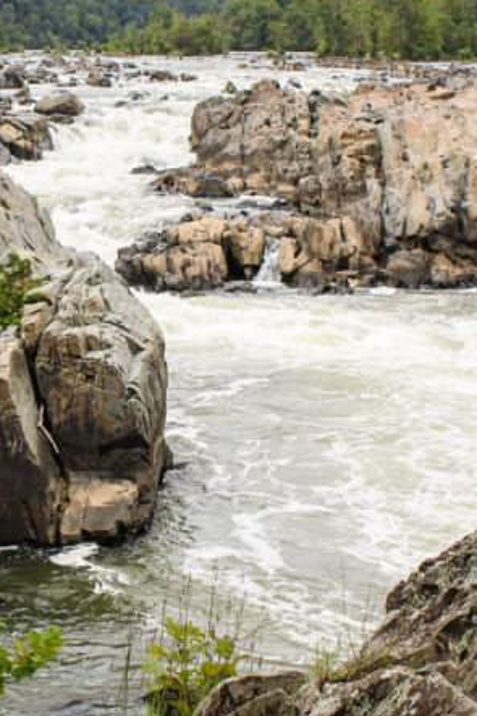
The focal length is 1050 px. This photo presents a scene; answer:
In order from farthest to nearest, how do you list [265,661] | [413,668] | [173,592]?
[173,592] → [265,661] → [413,668]

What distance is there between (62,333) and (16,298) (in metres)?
2.24

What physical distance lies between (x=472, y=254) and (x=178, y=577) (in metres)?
23.2

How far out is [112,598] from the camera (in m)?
13.2

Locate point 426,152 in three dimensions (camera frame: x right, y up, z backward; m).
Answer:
(6.31, 6.96, -36.50)

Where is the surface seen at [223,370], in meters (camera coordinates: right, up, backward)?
(-0.34, -0.29, -23.10)

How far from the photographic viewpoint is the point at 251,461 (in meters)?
18.0

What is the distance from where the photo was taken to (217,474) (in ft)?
57.2

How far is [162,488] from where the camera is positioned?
1664 cm

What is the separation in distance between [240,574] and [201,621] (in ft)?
4.29

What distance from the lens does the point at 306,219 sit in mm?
33721

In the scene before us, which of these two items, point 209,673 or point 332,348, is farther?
point 332,348

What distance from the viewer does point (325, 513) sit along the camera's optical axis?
52.5ft

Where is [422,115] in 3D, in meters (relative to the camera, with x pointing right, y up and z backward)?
(6.63, 8.79, -39.04)

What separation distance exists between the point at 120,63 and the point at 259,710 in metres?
77.9

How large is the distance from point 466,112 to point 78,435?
94.8 feet

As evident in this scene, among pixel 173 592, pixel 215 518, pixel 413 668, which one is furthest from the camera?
pixel 215 518

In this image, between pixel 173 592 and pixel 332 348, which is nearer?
pixel 173 592

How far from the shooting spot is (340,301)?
3004 centimetres

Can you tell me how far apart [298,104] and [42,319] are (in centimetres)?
3044

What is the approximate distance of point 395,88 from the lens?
52.3 metres

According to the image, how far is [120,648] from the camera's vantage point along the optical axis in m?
12.0

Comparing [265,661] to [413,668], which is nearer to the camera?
[413,668]
